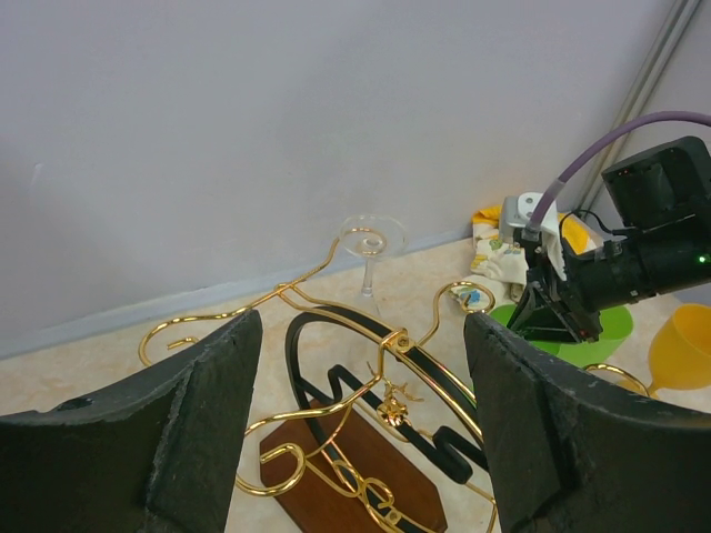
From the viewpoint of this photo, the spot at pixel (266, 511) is 47 centimeters away.
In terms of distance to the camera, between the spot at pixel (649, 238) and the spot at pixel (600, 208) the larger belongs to the spot at pixel (600, 208).
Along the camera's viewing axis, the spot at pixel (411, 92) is 61 centimeters out.
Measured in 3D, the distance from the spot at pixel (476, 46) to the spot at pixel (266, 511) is 65 centimeters.
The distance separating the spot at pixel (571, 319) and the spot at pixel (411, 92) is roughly 38 centimeters.
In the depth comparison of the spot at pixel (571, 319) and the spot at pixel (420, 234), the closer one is the spot at pixel (571, 319).
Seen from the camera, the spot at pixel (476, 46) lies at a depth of 60 centimeters.
